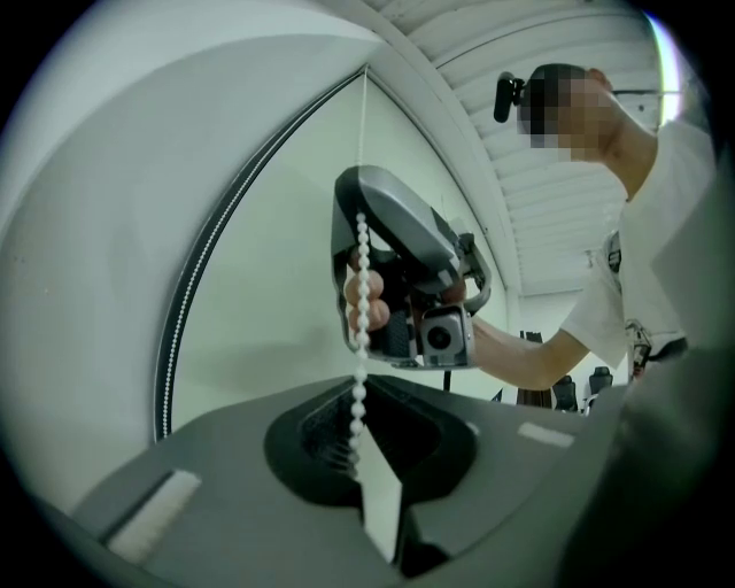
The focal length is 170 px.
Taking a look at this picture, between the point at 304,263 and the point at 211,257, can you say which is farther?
the point at 304,263

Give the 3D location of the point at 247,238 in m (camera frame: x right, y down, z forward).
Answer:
(-0.166, -0.076, 0.209)

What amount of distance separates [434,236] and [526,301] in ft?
12.61

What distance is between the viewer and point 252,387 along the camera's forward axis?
0.19 m

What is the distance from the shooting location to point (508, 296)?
2.31 m

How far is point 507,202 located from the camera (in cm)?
129.0

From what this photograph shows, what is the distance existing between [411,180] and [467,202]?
2.907ft

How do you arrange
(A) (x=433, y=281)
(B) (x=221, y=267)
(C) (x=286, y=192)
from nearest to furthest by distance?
1. (A) (x=433, y=281)
2. (B) (x=221, y=267)
3. (C) (x=286, y=192)

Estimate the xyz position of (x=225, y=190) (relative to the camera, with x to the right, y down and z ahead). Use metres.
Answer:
(-0.202, -0.147, 0.186)

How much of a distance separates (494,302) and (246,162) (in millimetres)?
1853

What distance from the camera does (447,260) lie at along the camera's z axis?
10.7 centimetres

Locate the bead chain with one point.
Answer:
[363,286]

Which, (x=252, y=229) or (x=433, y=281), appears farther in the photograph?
(x=252, y=229)

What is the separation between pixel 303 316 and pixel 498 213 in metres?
1.77

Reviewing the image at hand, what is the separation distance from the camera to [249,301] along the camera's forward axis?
20.5cm

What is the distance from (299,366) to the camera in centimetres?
23.7

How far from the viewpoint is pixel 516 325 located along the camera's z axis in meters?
2.09

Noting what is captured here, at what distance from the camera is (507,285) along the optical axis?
2271 millimetres
